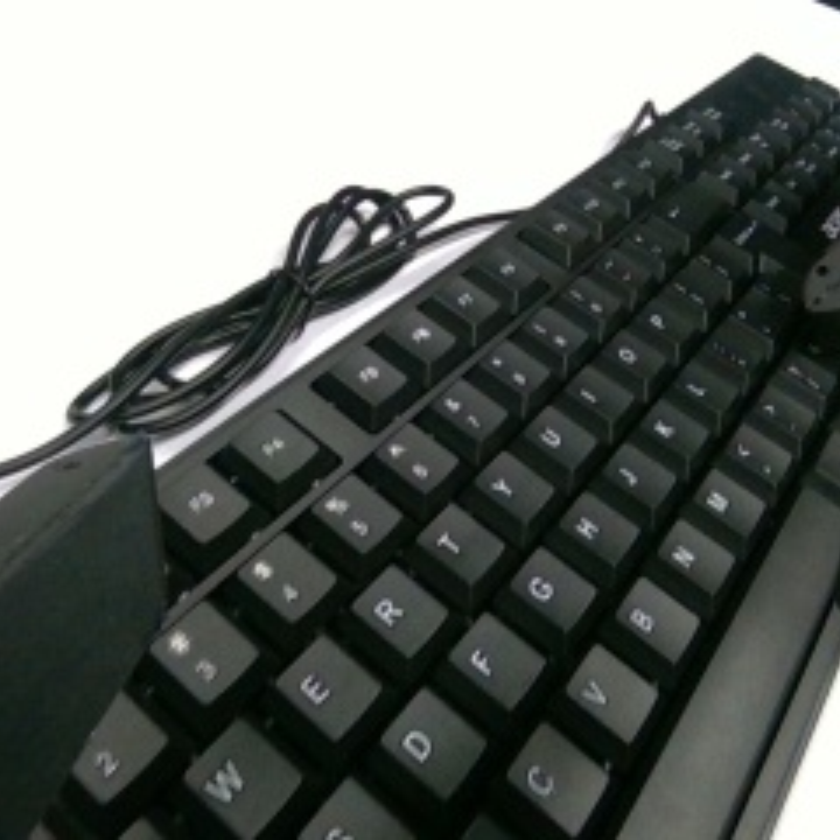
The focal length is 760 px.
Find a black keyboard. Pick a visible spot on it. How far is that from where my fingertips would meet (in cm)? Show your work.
Where the fingertips would meet: at (498, 470), depth ~ 11.4 cm
Black keyboard: at (498, 642), depth ~ 13.8 cm
Ahead = object depth - fingertip depth = 13.8 - 11.4 = 2.4 cm
Right of the fingertips ~ 0.2 cm
Down from the fingertips ~ 3.3 cm
Distance = sqrt(ahead**2 + right**2 + down**2) = sqrt(2.4**2 + 0.2**2 + 3.3**2) = 4.1 cm
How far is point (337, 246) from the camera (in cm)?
23.1
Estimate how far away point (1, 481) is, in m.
0.16
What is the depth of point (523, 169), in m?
0.28
